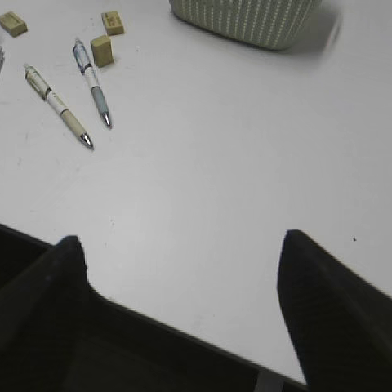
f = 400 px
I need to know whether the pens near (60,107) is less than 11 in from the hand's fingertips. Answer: Nope.
